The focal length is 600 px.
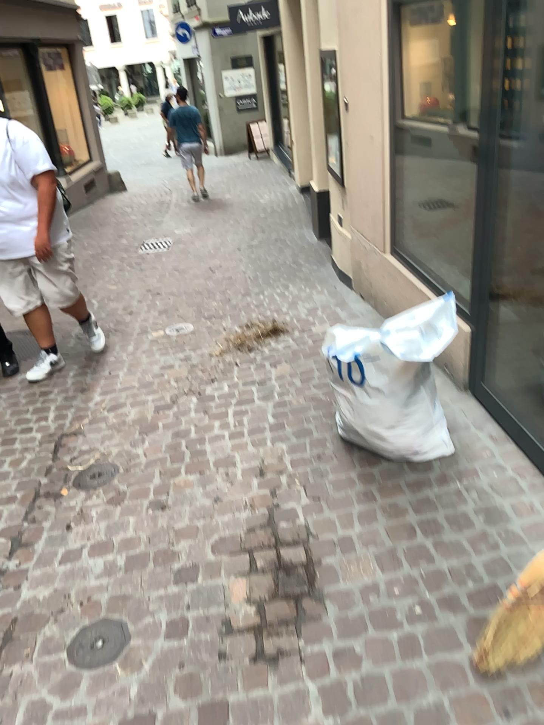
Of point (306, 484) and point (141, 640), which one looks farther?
point (306, 484)

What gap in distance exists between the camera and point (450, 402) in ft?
9.19

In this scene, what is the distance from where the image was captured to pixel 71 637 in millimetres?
1933

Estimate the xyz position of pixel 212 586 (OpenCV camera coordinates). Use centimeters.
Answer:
(-20, 78, 204)

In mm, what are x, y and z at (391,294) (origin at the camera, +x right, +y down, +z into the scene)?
(750, -374, 3762)

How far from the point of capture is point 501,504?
86.1 inches

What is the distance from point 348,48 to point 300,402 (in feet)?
6.70

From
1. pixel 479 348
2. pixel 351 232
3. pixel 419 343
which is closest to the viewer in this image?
pixel 419 343

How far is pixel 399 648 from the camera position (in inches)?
67.6

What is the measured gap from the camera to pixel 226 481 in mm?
2586

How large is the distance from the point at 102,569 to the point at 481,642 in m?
1.31

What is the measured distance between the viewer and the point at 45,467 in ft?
9.58

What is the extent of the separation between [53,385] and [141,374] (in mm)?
575

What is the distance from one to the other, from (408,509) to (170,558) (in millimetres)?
893

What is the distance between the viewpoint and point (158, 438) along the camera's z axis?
3.01 metres

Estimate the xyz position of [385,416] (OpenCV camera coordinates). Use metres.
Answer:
(0.43, 0.23, 2.27)

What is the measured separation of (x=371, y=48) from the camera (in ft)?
10.7

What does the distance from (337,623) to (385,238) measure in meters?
2.54

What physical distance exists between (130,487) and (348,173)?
2.36 metres

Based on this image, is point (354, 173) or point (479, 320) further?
point (354, 173)

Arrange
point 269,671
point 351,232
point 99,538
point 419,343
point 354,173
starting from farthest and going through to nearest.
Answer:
point 351,232, point 354,173, point 99,538, point 419,343, point 269,671

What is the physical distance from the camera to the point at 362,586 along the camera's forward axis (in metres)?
1.95

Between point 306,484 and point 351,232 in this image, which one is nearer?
point 306,484
